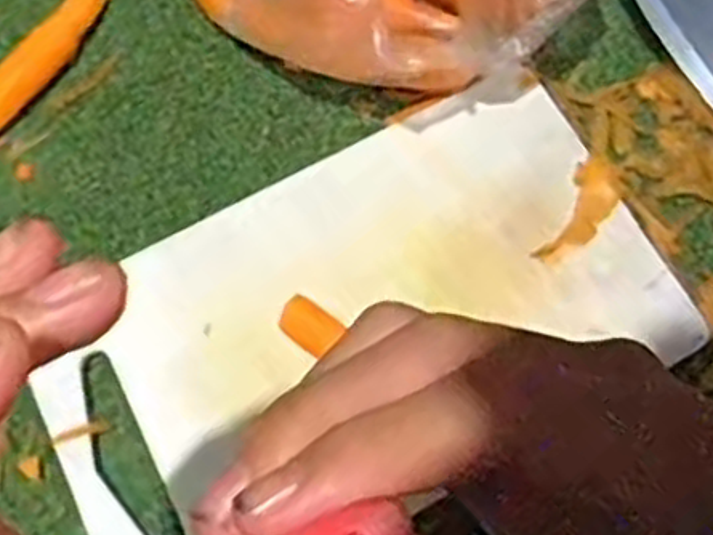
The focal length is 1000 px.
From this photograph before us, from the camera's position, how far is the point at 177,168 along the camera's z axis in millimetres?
450

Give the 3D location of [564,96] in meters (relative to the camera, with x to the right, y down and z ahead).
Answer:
(0.092, -0.075, 0.432)

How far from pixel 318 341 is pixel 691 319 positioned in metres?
0.148

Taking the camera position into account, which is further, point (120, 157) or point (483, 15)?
point (120, 157)

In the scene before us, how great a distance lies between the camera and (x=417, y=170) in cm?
42.2

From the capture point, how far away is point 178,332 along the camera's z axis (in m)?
0.409

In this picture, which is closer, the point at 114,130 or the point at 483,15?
the point at 483,15

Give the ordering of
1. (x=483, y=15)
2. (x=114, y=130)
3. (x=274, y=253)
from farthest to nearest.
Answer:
(x=114, y=130), (x=274, y=253), (x=483, y=15)

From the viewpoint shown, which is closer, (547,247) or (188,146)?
(547,247)

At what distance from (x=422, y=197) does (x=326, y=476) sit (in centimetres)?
27.4

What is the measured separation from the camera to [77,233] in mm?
442

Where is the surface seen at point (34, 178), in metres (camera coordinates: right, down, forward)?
(-0.141, -0.040, 0.452)

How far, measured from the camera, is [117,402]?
16.08 inches

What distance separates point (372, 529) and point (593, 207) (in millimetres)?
285

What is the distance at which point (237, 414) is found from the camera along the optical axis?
396 millimetres

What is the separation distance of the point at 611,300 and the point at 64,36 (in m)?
0.276

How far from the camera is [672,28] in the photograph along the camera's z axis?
41.9 cm

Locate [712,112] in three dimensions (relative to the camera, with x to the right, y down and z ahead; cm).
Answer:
(15.2, -6.6, 41.3)

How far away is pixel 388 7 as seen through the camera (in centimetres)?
37.0

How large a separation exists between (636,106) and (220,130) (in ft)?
0.609

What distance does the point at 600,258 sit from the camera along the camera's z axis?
0.399 metres

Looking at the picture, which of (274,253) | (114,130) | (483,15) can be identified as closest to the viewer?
(483,15)

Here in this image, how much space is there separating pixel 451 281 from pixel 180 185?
13.0cm
